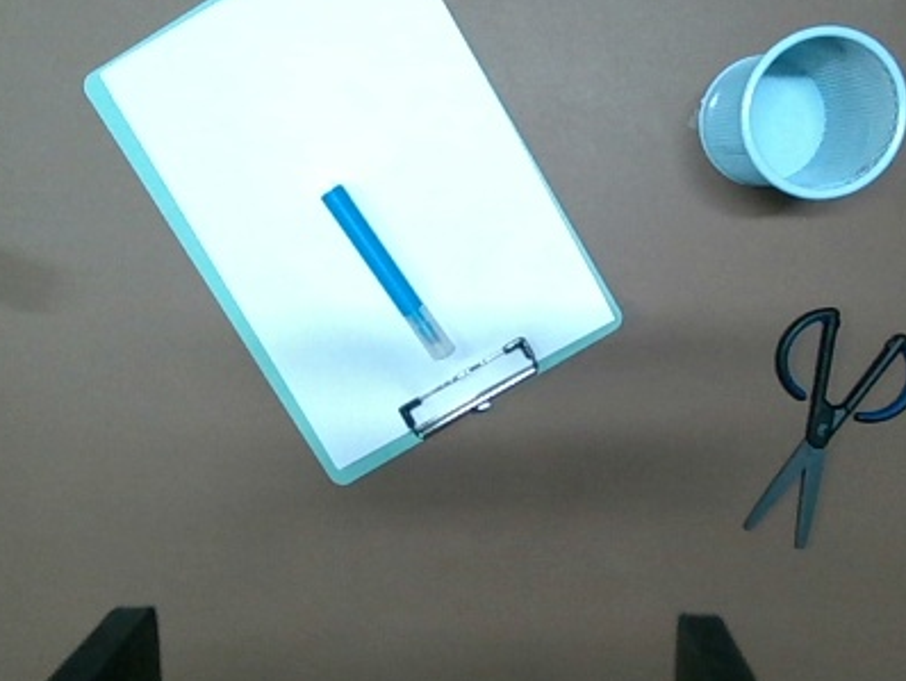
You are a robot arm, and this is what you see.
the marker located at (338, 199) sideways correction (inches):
left: 3
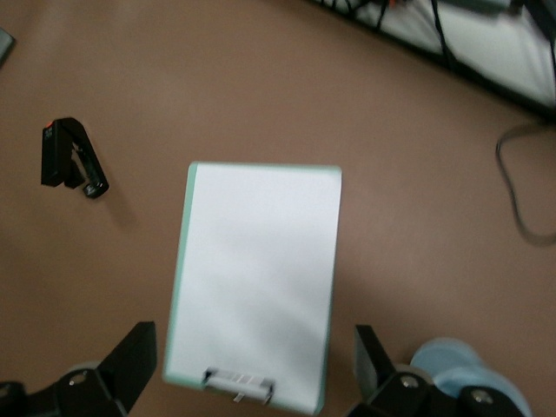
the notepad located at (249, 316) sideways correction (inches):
left: 1
